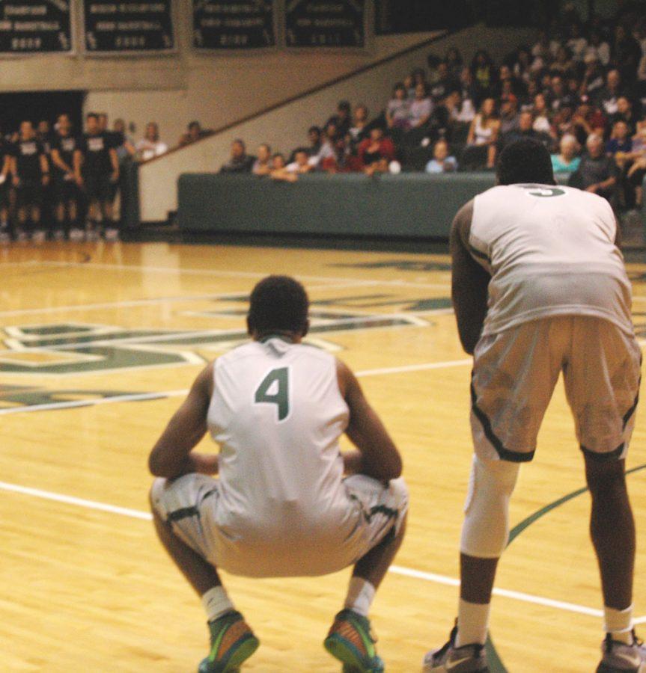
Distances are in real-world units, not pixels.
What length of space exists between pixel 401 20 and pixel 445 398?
1937 centimetres

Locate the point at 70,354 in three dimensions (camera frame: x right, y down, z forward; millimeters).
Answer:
(-1728, 126, 10578)

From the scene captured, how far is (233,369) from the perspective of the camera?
12.8 ft

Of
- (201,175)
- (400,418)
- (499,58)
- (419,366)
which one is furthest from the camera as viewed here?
(499,58)

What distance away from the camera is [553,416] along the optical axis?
805cm

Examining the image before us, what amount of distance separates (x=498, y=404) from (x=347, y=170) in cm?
1789

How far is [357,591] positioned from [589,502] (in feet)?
7.39

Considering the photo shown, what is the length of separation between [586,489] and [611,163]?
11.8m

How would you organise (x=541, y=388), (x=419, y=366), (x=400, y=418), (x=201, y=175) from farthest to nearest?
(x=201, y=175), (x=419, y=366), (x=400, y=418), (x=541, y=388)

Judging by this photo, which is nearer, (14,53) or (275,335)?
(275,335)

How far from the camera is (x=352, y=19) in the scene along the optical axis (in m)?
26.9

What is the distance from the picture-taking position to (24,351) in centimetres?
1077

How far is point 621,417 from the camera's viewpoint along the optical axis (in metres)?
3.74

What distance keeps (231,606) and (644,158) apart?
1447 cm

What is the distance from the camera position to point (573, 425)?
7.77 meters

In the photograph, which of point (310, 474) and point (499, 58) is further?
point (499, 58)

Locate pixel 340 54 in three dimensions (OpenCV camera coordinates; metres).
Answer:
(0.30, -4.91, 26.92)

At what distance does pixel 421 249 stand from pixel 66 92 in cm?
835

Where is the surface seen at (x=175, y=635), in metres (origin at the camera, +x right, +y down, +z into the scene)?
(-0.41, 0.83, 4.30)

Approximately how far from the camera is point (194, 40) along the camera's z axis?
2570cm

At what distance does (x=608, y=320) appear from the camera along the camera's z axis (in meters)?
3.69

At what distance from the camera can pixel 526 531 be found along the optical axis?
5500 millimetres
